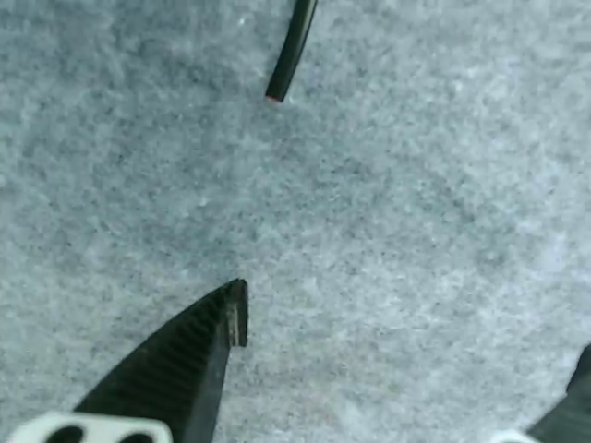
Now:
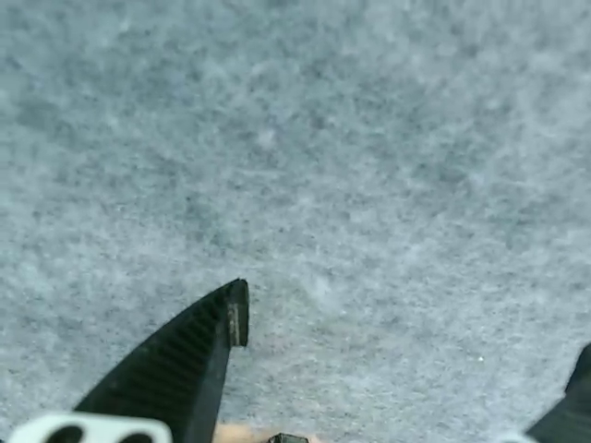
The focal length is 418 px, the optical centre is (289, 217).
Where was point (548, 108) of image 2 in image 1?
[532, 255]
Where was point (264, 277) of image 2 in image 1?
[297, 403]
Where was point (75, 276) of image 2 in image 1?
hidden
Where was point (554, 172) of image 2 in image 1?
[545, 305]
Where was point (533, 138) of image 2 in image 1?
[524, 279]
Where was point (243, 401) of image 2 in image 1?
out of view
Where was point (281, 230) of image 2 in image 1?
[314, 358]
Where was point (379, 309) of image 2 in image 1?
[404, 433]
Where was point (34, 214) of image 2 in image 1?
[93, 347]
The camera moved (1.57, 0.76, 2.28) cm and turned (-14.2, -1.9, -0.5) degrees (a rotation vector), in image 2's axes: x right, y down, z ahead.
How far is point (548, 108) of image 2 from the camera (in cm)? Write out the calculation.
In image 1: (532, 255)
Lens distortion: small
Corrected for the turn = (532, 255) rotated by (14.2, 1.9, 0.5) degrees = (553, 153)
Parallax in y = 153 − 108 = 45 px
Pixels from centre = 153 − 217 = -64 px
Depth = (focal length × move down − pixels from centre × move ahead) ÷ parallax = (418 × 0.76 − (-64) × 2.28) ÷ 45 = (317.68 − (-145.92)) ÷ 45 = 463.6 ÷ 45 = 10.3 cm
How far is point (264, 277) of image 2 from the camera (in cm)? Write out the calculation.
In image 1: (297, 403)
Lens distortion: small
Corrected for the turn = (297, 403) rotated by (14.2, 1.9, 0.5) degrees = (309, 289)
Parallax in x = 309 − 264 = 45 px
Pixels from centre = 309 − 289 = 20 px
Depth = (focal length × move right − pixels from centre × move ahead) ÷ parallax = (418 × 1.57 − 20 × 2.28) ÷ 45 = (656.26 − 45.6) ÷ 45 = 610.66 ÷ 45 = 13.6 cm
